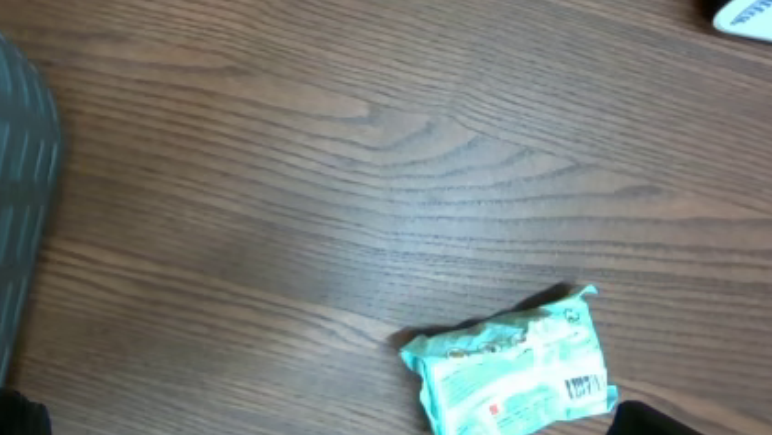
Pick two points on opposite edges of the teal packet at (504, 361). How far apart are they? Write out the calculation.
Actual span ≈ 6.8 cm
Opposite edges: (492, 319), (526, 433)
Span in the image = √((526 − 492)² + (433 − 319)²) = 119 px
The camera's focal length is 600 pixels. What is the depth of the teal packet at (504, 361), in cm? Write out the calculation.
Distance = focal length × actual span ÷ span in the image = 600 × 6.8 ÷ 119 = 34.3 cm
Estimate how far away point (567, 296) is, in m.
0.364
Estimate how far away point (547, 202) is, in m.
0.362
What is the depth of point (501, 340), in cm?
33.2
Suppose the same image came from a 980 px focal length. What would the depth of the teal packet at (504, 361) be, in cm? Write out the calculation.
Distance = focal length × actual span ÷ span in the image = 980 × 6.8 ÷ 119 = 56.0 cm
